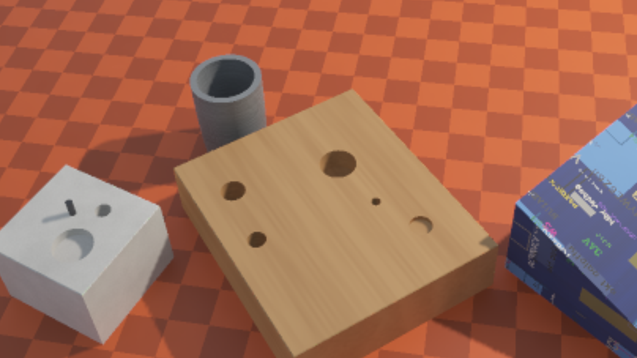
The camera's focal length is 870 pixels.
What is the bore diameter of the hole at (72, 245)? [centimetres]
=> 2.3
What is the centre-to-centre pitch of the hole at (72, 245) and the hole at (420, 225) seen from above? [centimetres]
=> 19.1
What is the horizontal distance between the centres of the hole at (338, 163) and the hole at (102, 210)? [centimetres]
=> 13.9
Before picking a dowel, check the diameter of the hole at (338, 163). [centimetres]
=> 2.2
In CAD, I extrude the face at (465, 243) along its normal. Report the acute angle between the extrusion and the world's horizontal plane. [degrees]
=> 90
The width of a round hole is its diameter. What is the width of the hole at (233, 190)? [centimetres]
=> 1.5
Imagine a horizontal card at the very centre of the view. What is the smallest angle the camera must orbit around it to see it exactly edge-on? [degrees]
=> 49
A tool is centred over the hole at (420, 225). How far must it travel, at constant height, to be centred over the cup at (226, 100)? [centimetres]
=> 15.4
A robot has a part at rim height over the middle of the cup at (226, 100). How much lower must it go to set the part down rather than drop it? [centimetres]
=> 5.8
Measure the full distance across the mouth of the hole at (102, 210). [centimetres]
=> 1.0
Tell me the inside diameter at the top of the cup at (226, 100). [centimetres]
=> 3.7
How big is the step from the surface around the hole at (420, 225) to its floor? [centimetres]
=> 0.3
